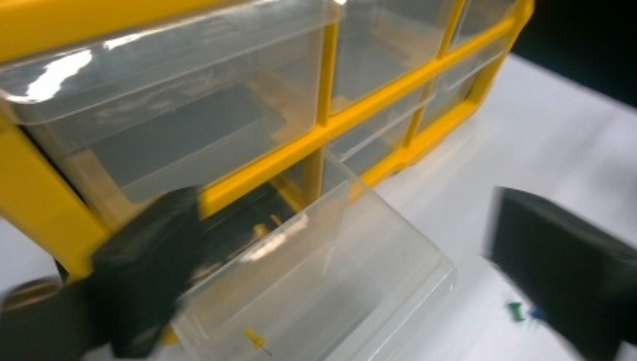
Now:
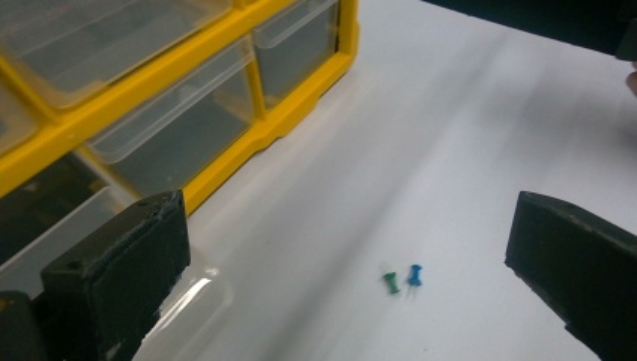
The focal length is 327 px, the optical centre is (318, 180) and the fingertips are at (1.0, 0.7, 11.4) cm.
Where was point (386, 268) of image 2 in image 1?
[510, 297]
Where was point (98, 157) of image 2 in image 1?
[333, 155]
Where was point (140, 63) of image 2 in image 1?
[376, 89]
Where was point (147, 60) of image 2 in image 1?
[381, 88]
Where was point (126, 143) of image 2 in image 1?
[351, 148]
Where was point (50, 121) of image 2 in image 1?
[322, 122]
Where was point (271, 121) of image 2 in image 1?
[412, 149]
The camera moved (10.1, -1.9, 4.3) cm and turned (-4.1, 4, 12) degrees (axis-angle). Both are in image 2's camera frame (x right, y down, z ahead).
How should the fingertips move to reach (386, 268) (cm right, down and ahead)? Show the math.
Same point in image 1: (510, 297)
Lens distortion: small
Without the rotation = (510, 297) rotated by (4.1, -4, -12) degrees = (494, 230)
Shift in x = 494 - 386 = 108 px
Pixels from centre = 494 - 318 = 176 px
Depth = (focal length * move right - pixels from centre * move ahead) / shift = (327 * 10.1 - 176 * 4.3) / 108 = (3302.7 - 756.8) / 108 = 2545.9 / 108 = 23.6 cm
Right of the camera = (x - centre x) * depth / focal length = (386 - 318) * 23.6 / 327 = 4.9 cm
Down from the camera = (y - centre y) * depth / focal length = (268 - 180) * 23.6 / 327 = 6.4 cm
Offset = (right, down, depth) - fingertips = (4.9, 6.4, 23.6) - (1.0, 0.7, 11.4) = (3.9, 5.7, 12.2) cm
Between the fingers? no
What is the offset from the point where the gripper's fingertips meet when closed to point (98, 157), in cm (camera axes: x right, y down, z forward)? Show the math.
Same point in image 1: (333, 155)
Lens distortion: small
Without the rotation = (333, 155) rotated by (4.1, -4, -12) degrees = (302, 131)
Shift in x = 302 - 98 = 204 px
Pixels from centre = 302 - 318 = -16 px
Depth = (focal length * move right - pixels from centre * move ahead) / shift = (327 * 10.1 - (-16) * 4.3) / 204 = (3302.7 - (-68.8)) / 204 = 3371.5 / 204 = 16.5 cm
Right of the camera = (x - centre x) * depth / focal length = (98 - 318) * 16.5 / 327 = -11.1 cm
Down from the camera = (y - centre y) * depth / focal length = (157 - 180) * 16.5 / 327 = -1.2 cm
Offset = (right, down, depth) - fingertips = (-11.1, -1.2, 16.5) - (1.0, 0.7, 11.4) = (-12.1, -1.9, 5.1) cm
Between the fingers? no
